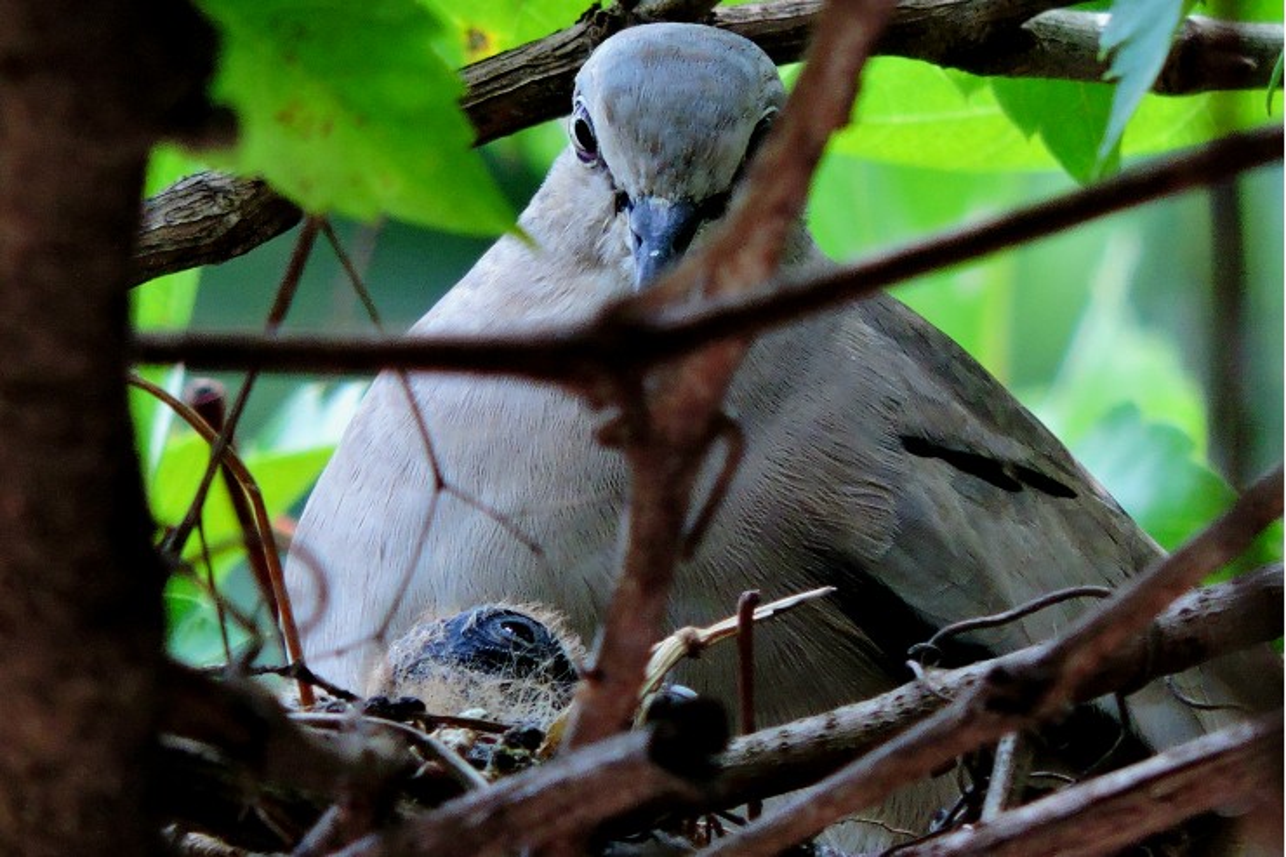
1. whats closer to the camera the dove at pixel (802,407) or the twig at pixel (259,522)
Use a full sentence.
Of the two, the dove at pixel (802,407) and the twig at pixel (259,522), the one nearest the camera is the twig.
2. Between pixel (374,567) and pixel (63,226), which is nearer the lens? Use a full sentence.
For pixel (63,226) versus pixel (374,567), closer to the camera is pixel (63,226).
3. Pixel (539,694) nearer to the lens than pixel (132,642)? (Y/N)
N
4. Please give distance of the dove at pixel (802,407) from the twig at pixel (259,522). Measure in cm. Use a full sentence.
The direct distance between the dove at pixel (802,407) and the twig at pixel (259,522) works out to 14.3 centimeters.
